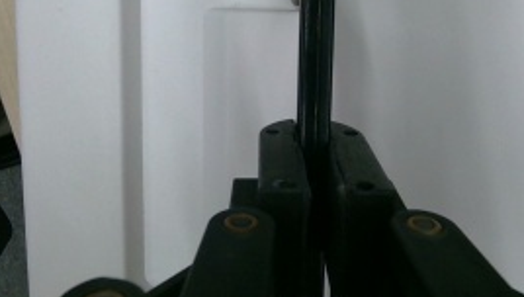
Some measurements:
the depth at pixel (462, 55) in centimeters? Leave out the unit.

16.5

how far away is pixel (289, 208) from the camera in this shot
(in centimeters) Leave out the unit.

7.8

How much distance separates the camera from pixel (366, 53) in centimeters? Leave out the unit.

16.6

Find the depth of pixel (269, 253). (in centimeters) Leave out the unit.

6.6

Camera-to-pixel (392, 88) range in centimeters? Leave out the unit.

16.9

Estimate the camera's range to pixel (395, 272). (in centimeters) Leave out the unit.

7.0

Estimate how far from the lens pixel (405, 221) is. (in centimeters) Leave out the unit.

7.3

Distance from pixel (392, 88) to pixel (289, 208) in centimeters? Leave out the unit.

10.8

